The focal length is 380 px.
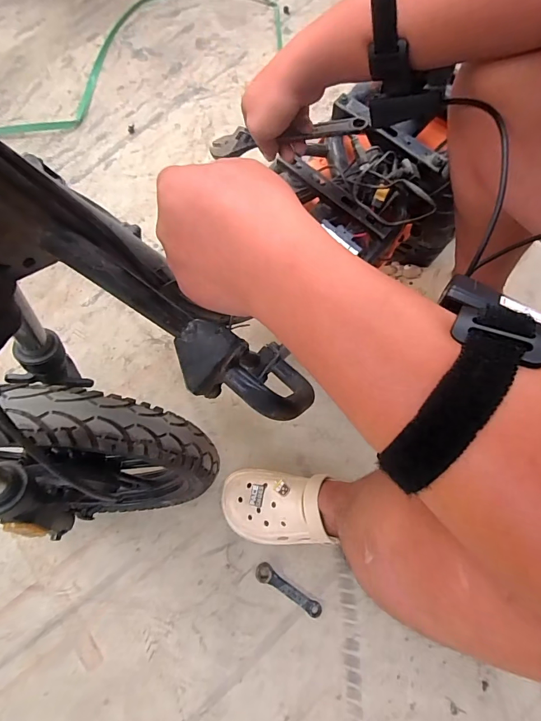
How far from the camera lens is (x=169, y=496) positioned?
0.614m

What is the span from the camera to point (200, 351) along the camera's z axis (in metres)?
0.269

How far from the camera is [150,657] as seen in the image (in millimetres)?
621

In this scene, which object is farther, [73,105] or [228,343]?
[73,105]

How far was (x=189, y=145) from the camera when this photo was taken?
0.913m

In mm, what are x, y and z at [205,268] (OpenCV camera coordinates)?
(-38, -54, 220)

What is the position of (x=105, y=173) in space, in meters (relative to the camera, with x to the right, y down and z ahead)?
(-0.391, -0.441, 0.895)

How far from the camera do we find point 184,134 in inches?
36.30

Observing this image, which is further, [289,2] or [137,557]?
[289,2]

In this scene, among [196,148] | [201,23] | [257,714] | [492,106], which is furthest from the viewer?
[201,23]

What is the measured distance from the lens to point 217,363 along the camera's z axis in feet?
0.877

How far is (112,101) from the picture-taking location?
3.077ft

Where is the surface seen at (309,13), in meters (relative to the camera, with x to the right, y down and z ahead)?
(0.106, -0.941, 1.028)

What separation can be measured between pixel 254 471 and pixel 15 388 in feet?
1.355

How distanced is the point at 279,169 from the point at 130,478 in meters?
0.526

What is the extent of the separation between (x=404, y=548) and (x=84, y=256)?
24.5cm

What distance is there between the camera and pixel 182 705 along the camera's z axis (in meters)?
0.601

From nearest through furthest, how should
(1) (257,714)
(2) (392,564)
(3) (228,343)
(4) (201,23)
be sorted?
(2) (392,564), (3) (228,343), (1) (257,714), (4) (201,23)

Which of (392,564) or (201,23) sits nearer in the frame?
(392,564)

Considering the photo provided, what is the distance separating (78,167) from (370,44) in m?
0.802

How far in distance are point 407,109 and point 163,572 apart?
0.758 meters

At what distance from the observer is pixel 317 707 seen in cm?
59.5

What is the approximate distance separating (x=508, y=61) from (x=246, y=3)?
105.6cm
